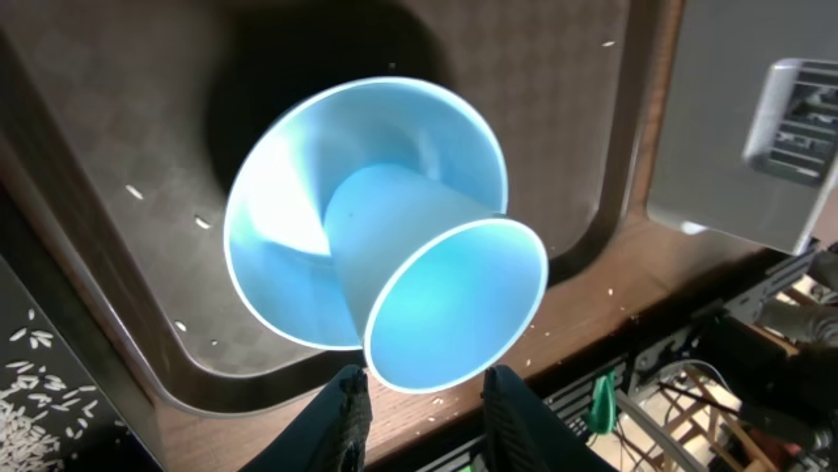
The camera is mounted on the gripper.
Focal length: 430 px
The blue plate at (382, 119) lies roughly 13.1 cm from the fingertips.
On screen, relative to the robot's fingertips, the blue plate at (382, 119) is higher.
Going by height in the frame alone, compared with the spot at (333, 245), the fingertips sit lower.
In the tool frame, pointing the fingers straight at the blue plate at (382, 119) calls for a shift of 1.7 cm to the left and 3.5 cm up.
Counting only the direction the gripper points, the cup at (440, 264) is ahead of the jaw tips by 10.2 cm.
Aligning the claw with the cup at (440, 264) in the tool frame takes 0.9 cm to the right and 2.7 cm down.
